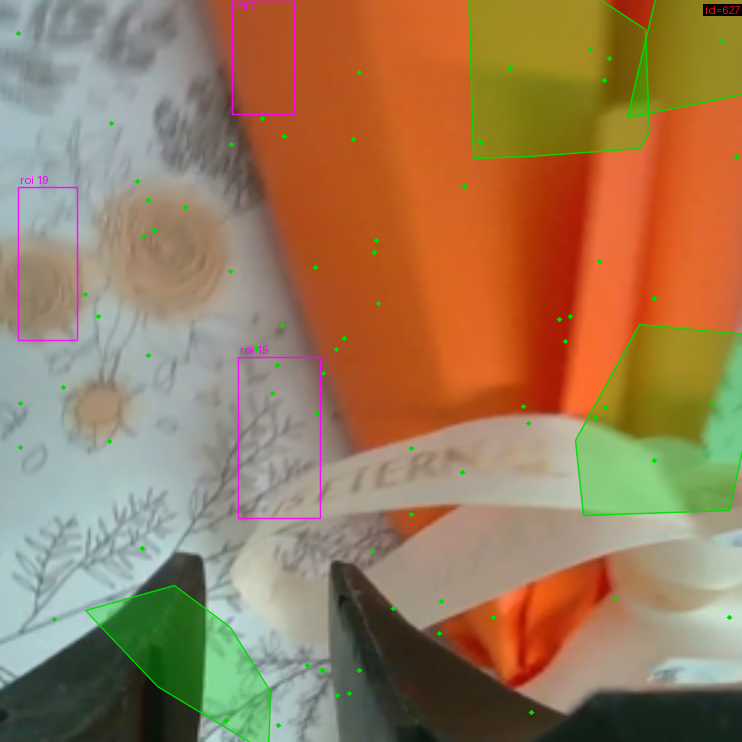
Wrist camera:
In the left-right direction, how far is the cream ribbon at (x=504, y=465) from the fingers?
right 0.06 meters

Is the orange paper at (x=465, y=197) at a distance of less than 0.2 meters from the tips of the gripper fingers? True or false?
true

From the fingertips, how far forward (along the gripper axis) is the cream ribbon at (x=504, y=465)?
about 0.04 meters

